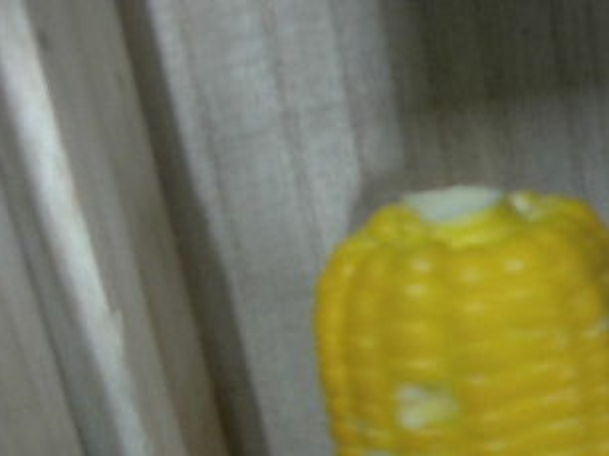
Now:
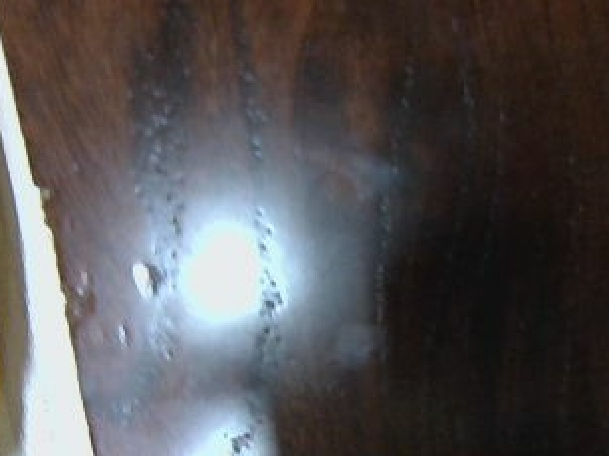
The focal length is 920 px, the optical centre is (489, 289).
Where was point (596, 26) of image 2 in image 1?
out of view
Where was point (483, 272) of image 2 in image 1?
out of view
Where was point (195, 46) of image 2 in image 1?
out of view
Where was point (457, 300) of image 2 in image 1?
out of view
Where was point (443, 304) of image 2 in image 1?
out of view
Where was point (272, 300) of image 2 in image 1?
out of view
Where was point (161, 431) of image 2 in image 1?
out of view
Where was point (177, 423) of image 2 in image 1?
out of view
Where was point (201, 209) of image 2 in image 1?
out of view
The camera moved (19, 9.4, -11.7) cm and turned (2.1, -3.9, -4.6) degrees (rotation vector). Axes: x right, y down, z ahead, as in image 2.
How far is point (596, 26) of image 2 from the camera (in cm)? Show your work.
Match in image 1: out of view, so can't triangulate
Depth by eye ~ 21.0 cm
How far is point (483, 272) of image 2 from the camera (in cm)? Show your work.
Match in image 1: out of view, so can't triangulate
Depth by eye ~ 22.2 cm
